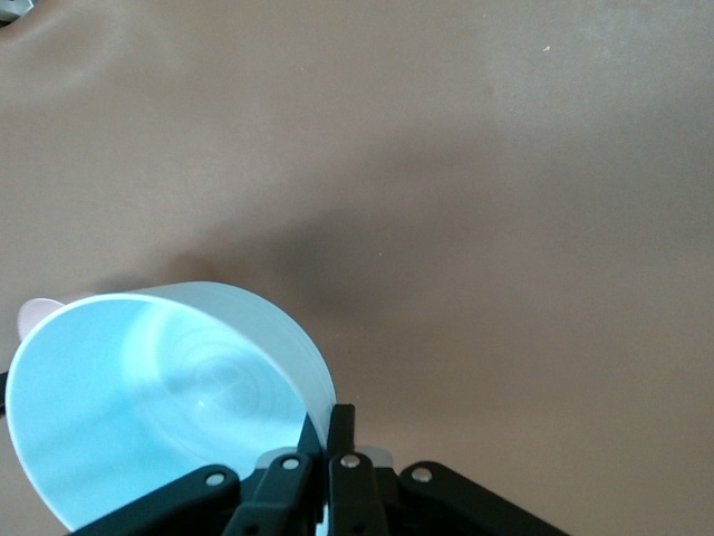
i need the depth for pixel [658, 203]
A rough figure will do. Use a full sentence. As far as I can tell, pixel [658, 203] is 0.35 m from the camera.
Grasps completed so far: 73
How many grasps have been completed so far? 73 grasps have been completed so far.
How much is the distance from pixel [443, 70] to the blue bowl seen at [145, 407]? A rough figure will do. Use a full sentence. A straight line from pixel [443, 70] to the blue bowl seen at [145, 407] would be 0.33 m long.
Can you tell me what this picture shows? A black robotic gripper is at a light blue cup, seen against a plain brownish-beige surface with a soft shadow.
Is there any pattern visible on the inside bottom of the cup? Yes, faint concentric rings are visible on the inside bottom.
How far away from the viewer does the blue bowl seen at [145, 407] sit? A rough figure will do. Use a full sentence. The camera's distance to the blue bowl seen at [145, 407] comes out to 0.19 m.
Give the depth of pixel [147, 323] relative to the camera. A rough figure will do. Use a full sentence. As far as I can tell, pixel [147, 323] is 0.18 m from the camera.
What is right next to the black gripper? A light blue cup is right next to the gripper, touching its fingers.
